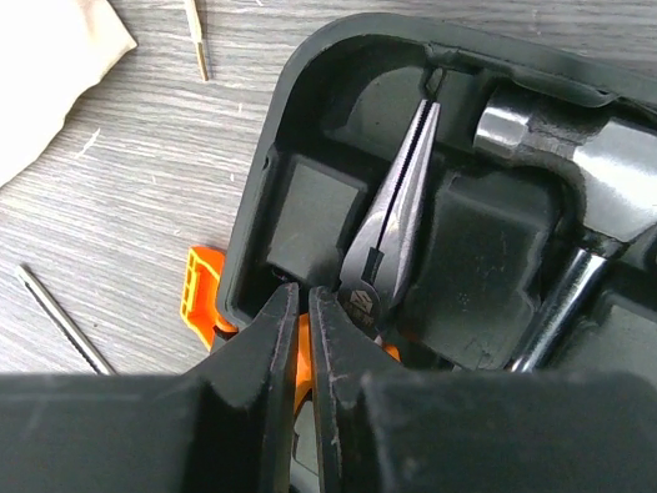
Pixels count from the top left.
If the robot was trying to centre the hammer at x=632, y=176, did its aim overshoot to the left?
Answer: yes
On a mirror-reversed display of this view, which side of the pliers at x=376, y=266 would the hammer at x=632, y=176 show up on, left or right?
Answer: left
